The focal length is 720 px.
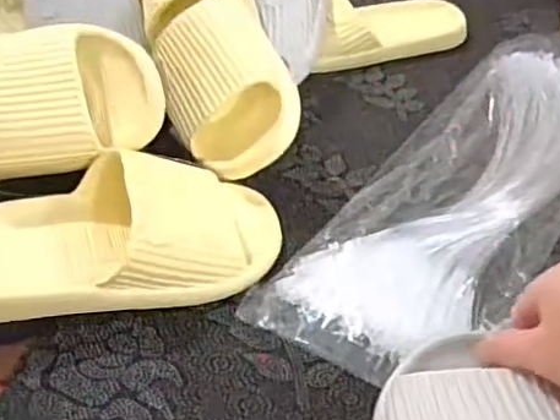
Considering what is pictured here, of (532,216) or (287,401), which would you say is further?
(532,216)

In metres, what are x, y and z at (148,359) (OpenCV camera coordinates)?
(-0.083, 0.095, 0.459)

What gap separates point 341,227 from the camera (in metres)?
0.550

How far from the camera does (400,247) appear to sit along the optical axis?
0.521m

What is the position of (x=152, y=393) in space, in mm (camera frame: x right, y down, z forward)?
(-78, 112, 439)

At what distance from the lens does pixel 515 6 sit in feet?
2.870

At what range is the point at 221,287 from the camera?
0.480 metres

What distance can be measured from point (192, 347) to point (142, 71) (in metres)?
0.194

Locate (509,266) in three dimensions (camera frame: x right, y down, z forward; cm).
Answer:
(16.8, 4.1, 52.7)

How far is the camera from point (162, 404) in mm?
433

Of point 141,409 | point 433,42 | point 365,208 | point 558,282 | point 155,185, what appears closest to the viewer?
point 558,282

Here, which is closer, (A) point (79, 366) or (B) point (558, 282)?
(B) point (558, 282)

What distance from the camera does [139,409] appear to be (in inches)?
16.96

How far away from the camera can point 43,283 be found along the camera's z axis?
18.64 inches

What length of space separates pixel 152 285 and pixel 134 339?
44mm

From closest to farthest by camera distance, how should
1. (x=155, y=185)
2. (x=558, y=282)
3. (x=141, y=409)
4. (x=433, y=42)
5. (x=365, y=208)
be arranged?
1. (x=558, y=282)
2. (x=141, y=409)
3. (x=155, y=185)
4. (x=365, y=208)
5. (x=433, y=42)

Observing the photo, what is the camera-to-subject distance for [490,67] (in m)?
0.712

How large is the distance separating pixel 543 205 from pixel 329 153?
7.27 inches

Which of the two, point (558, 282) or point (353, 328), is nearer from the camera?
point (558, 282)

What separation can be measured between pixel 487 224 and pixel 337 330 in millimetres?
160

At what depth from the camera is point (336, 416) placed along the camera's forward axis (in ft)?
1.406

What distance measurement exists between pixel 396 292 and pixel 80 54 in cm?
27.7

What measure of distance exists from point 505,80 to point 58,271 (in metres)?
0.454
